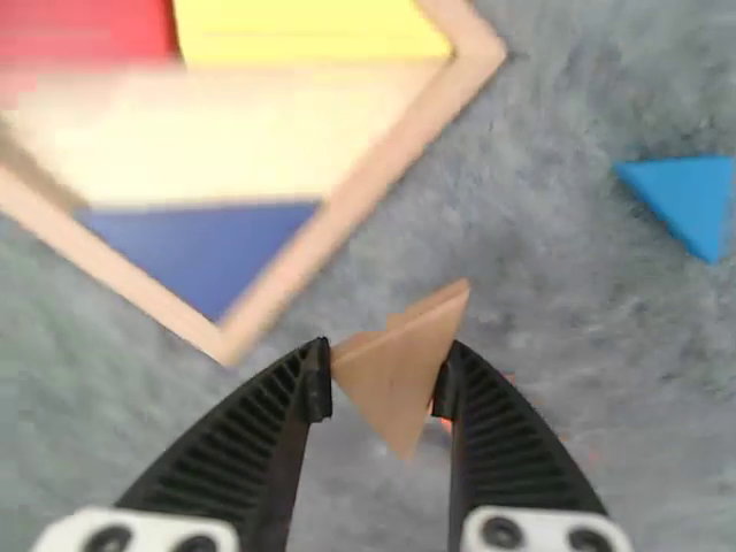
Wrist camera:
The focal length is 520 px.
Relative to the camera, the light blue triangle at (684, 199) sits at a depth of 16.1 cm.
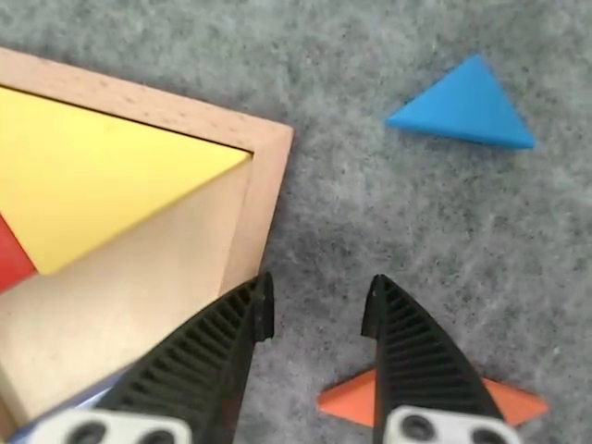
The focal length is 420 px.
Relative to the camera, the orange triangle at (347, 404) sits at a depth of 13.5 cm.
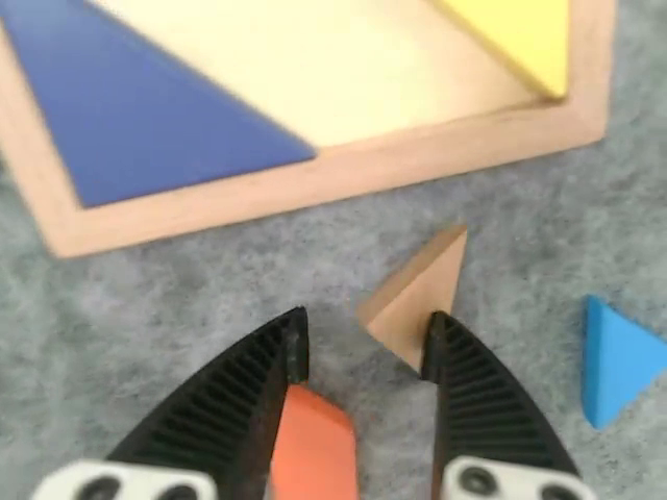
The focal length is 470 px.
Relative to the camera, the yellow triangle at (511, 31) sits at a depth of 9.3 cm.
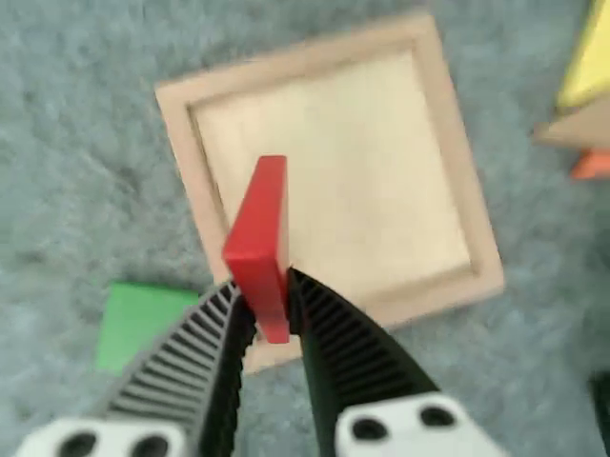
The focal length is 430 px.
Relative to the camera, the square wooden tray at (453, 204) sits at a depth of 16.9 cm.
